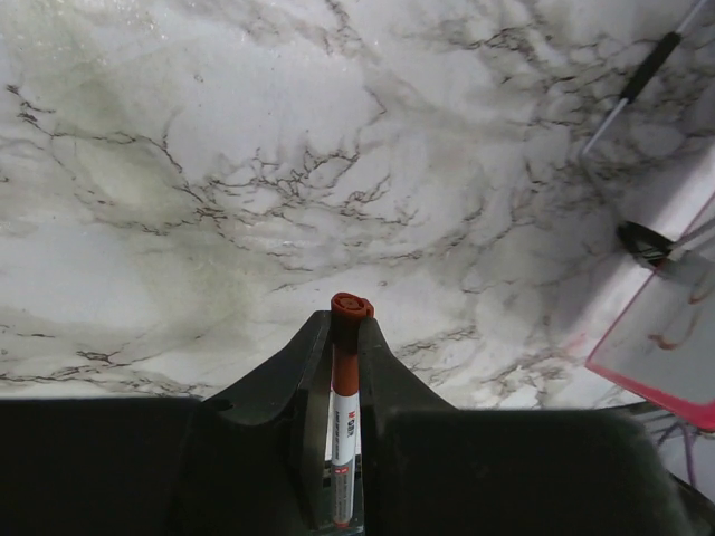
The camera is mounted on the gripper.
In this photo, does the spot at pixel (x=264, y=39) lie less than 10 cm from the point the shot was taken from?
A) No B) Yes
A

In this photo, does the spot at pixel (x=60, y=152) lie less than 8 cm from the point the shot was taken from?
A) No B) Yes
A

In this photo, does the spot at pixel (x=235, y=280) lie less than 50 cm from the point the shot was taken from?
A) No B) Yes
B

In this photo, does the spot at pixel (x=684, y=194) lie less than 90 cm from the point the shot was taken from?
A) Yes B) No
A

